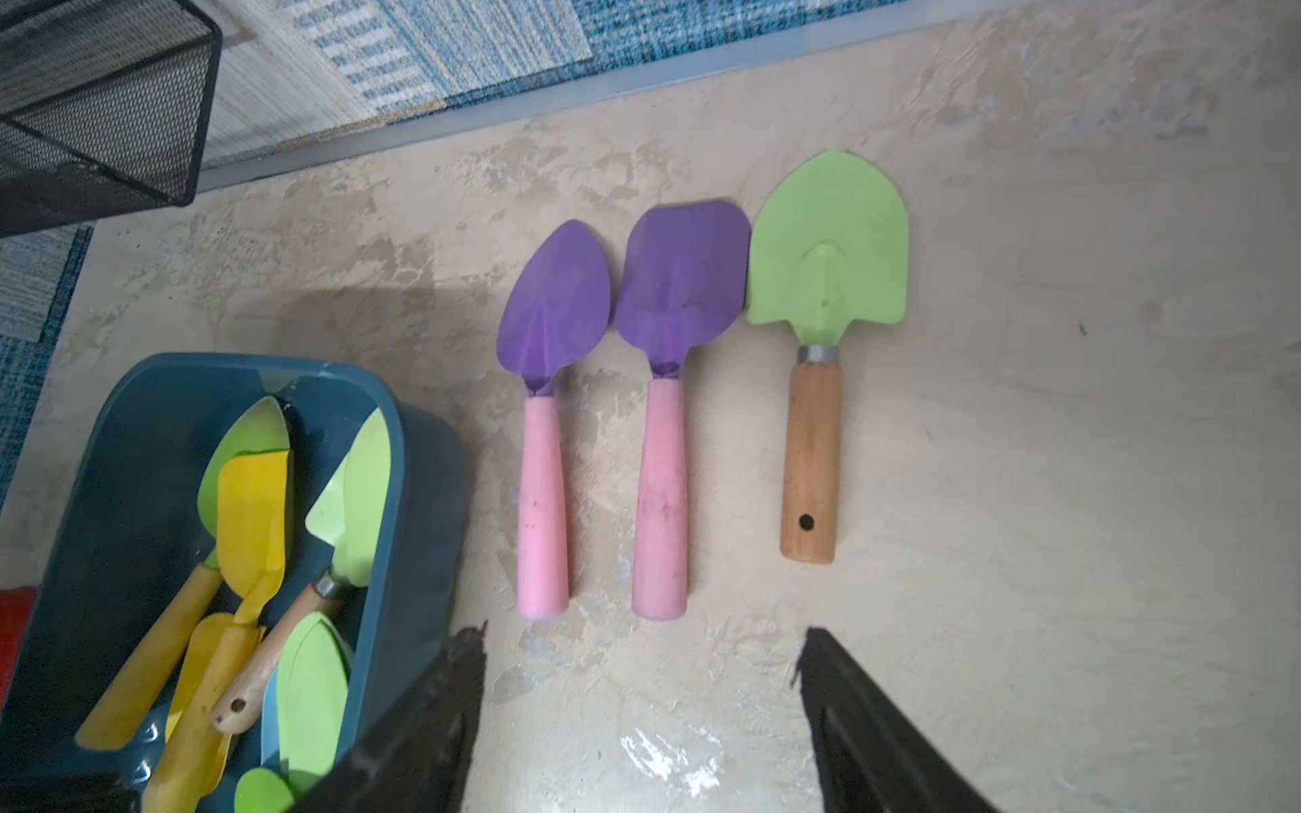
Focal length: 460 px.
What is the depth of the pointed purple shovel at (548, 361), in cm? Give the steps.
Physical size ≈ 19.3 cm
Edges: (517, 574), (569, 221)
Size in the image = √((569 − 517)² + (574 − 221)²) = 357 px
Distance from the camera = focal length × physical size ÷ size in the image = 460 × 19.3 ÷ 357 = 24.9 cm
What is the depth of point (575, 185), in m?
0.291
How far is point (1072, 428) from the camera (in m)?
0.185
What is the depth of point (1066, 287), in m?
0.195
